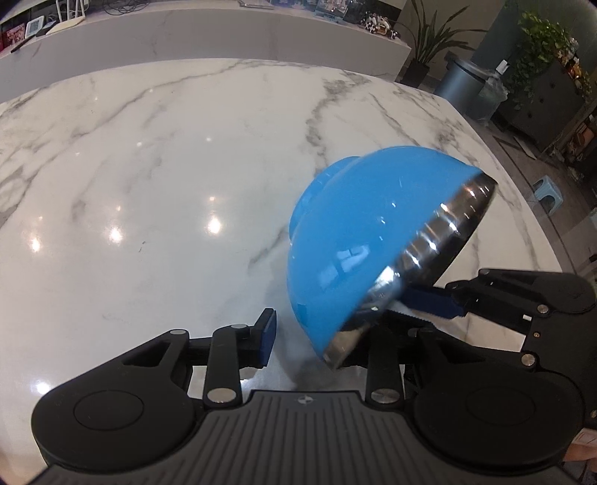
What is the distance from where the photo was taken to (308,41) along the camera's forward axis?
106.9 centimetres

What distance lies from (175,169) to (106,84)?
21.6cm

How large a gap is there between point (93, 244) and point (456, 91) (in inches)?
72.67

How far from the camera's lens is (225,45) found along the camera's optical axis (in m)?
0.983

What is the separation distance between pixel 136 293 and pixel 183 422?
13.2 cm

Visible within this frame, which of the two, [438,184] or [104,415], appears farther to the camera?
[438,184]

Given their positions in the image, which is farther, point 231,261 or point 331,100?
point 331,100

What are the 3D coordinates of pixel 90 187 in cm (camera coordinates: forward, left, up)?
(17.8, 17.7, 5.1)

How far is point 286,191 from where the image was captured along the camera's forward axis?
0.228 metres

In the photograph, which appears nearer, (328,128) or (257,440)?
(257,440)

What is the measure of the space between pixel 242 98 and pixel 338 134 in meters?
0.120

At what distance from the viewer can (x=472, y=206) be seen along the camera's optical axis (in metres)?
0.083

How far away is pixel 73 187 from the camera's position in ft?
0.567

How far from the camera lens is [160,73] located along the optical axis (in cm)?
28.1

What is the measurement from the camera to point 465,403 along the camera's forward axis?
51mm

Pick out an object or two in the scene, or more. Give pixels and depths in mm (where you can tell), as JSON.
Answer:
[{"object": "bowl", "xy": [347, 239], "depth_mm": 91}, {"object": "small blue stool", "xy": [549, 194]}, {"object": "marble table", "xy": [149, 168], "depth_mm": 203}, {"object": "grey bin", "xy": [463, 86], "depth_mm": 1264}]

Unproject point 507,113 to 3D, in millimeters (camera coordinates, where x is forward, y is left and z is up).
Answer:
(1708, -1746, 1162)

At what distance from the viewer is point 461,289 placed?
0.148m
